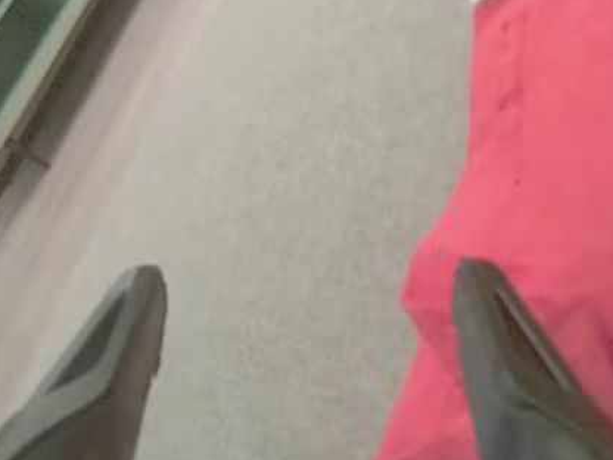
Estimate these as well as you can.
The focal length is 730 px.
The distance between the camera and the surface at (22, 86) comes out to 2067 mm.
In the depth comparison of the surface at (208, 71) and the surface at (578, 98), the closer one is the surface at (578, 98).
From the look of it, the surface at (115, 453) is 83 mm from the camera.
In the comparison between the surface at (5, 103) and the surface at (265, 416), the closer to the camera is the surface at (265, 416).
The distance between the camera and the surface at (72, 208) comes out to 1690 mm.
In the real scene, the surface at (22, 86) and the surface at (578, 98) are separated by 2159 mm, point to point.
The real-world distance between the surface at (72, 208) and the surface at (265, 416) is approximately 1563 mm.
